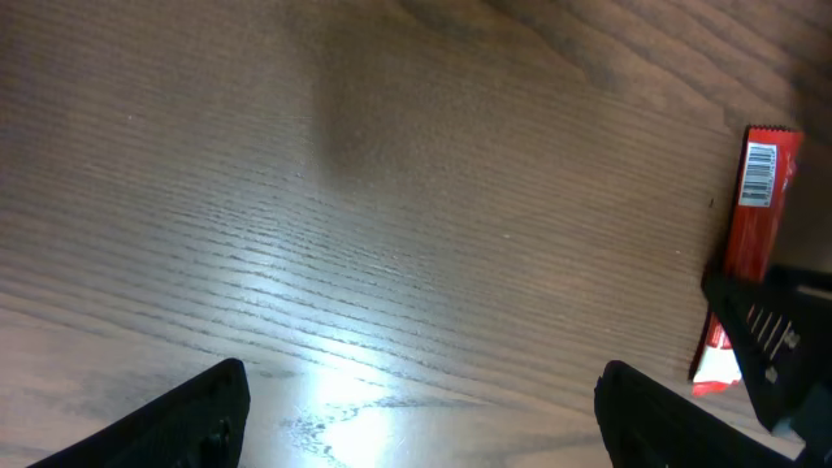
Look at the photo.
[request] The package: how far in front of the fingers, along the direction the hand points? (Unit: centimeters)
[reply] 15.3
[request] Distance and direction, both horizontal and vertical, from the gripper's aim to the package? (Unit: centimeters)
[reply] 19.1 to the right, then 1.7 up
